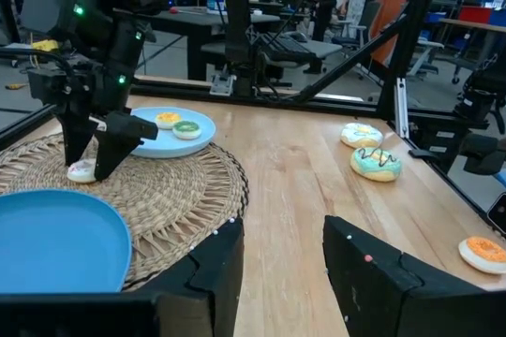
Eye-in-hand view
With col = 1 - int(2 * x / width), which index would the donut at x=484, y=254 get, column 1 or column 0?
Answer:
column 0
Measuring the donut's sideways offset from the gripper along the camera's right-to-left axis, is it negative or positive?
Answer:
negative
As a diptych made by cutting this image in two, which panel shows the part of the plate at x=40, y=241, left or right?
Answer:
left
